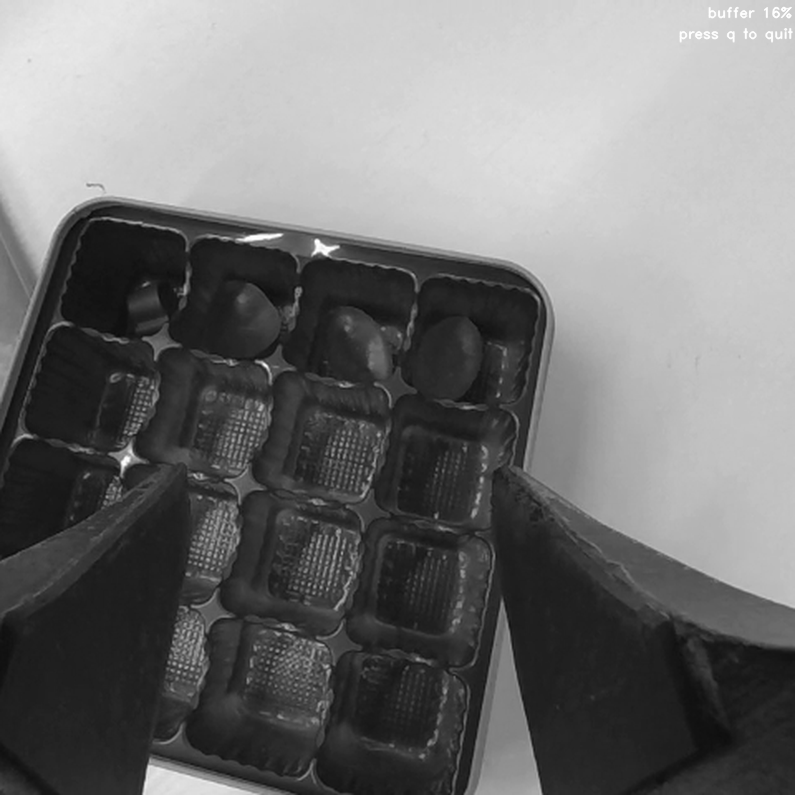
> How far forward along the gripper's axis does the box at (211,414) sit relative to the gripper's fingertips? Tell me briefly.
About 8.8cm.
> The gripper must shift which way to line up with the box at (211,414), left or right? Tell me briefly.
From what I can see, left.
